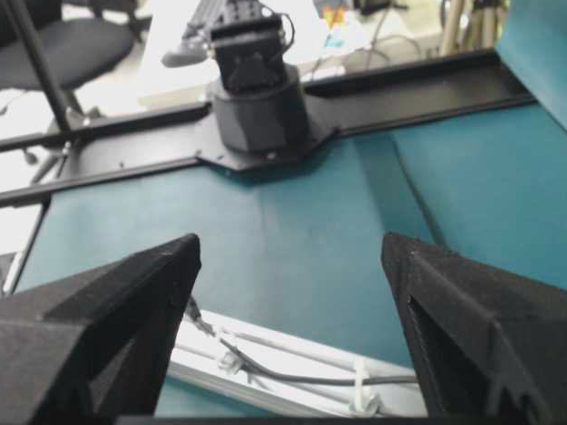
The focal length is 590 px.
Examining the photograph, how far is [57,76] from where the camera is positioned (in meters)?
2.012

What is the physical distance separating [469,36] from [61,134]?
0.756 metres

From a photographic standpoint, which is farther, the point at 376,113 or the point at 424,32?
the point at 424,32

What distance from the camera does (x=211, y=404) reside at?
0.507m

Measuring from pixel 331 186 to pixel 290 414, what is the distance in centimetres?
32.7

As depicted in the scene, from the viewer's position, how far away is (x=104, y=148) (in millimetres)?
928

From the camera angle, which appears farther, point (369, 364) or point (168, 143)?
point (168, 143)

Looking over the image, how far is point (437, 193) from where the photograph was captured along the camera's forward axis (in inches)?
27.52

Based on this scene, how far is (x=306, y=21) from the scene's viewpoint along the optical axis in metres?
1.347

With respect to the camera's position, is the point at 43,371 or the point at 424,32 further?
the point at 424,32

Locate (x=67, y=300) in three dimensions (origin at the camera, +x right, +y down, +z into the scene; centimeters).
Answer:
(-3.4, 1.4, 9.4)

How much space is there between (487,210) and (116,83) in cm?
256.8

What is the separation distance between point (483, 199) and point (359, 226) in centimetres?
14.6

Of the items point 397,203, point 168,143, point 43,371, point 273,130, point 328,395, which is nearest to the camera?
point 43,371

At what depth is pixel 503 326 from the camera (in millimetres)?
85

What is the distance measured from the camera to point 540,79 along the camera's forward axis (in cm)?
82.4

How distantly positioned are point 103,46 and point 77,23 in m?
0.336

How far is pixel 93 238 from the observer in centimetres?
73.1

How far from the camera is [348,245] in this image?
64.6 cm

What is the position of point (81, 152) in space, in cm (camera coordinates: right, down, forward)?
(-31.6, -9.4, 92.8)

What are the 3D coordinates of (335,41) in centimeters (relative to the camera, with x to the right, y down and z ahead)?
(10.6, -35.2, 122.9)

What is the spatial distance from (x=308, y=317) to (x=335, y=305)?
0.030m

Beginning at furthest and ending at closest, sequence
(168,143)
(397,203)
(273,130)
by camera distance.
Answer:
(168,143)
(273,130)
(397,203)
